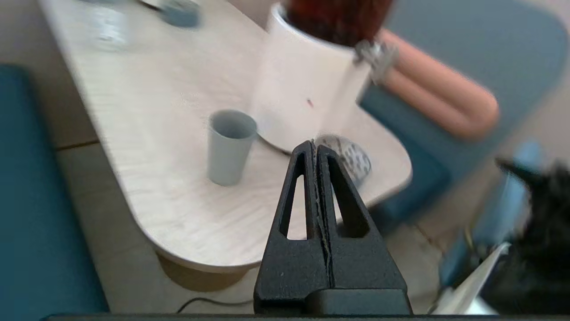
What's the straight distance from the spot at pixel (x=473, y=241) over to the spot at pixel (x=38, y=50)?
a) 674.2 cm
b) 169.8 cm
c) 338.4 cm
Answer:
b) 169.8 cm
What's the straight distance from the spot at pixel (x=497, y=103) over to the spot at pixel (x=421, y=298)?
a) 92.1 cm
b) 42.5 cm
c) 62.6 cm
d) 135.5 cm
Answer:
a) 92.1 cm
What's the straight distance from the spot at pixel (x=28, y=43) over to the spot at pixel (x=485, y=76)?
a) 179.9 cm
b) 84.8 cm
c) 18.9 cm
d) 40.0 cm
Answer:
a) 179.9 cm
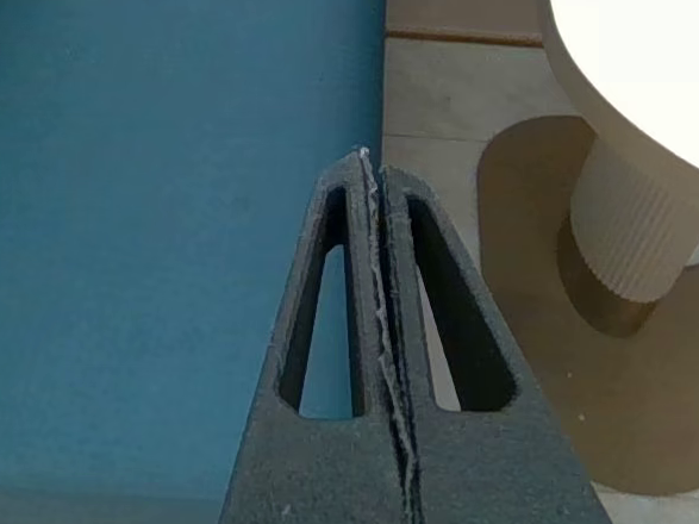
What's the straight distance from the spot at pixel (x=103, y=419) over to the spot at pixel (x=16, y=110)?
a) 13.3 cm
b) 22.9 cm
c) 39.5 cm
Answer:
c) 39.5 cm
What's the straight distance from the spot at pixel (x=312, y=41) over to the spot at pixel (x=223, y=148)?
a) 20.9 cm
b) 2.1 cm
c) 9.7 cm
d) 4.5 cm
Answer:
a) 20.9 cm
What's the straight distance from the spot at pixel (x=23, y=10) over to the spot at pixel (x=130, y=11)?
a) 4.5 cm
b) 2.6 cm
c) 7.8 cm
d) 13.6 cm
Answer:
d) 13.6 cm
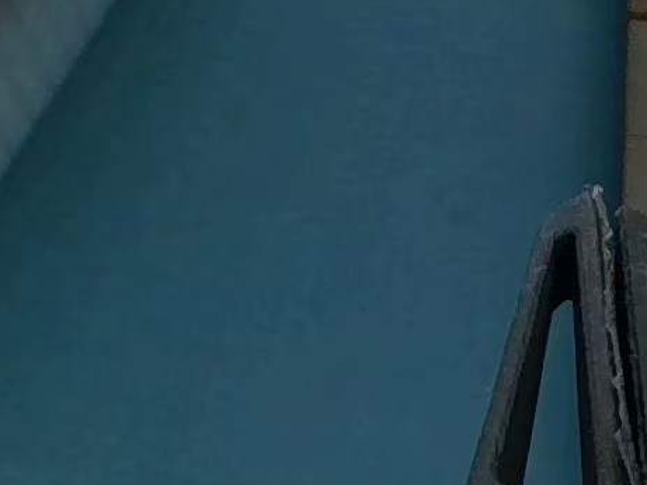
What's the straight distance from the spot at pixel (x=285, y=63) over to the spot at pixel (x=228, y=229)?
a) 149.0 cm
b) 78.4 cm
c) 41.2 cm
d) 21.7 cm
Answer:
d) 21.7 cm
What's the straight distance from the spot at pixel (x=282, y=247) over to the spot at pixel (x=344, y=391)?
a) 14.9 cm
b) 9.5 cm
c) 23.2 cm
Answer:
a) 14.9 cm
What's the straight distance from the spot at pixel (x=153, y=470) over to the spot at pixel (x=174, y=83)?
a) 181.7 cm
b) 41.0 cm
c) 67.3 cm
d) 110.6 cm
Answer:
b) 41.0 cm
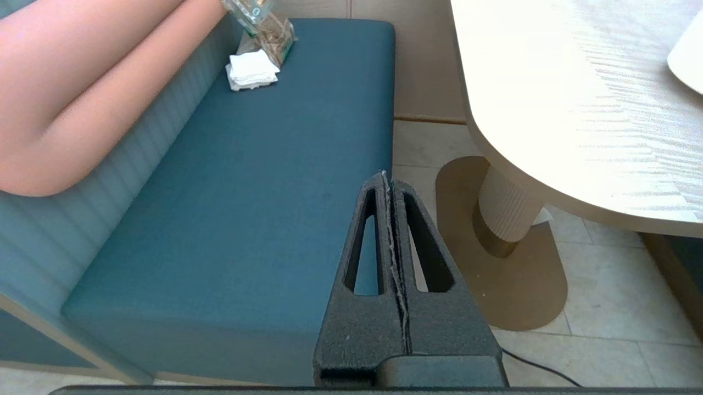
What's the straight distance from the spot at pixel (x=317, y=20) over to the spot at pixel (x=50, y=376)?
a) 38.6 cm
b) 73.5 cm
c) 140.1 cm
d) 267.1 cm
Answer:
c) 140.1 cm
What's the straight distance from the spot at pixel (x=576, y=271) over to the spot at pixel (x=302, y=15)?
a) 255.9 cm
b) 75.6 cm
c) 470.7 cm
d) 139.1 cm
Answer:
d) 139.1 cm
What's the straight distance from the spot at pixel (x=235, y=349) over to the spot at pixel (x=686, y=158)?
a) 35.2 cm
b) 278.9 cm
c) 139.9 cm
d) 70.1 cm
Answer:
d) 70.1 cm
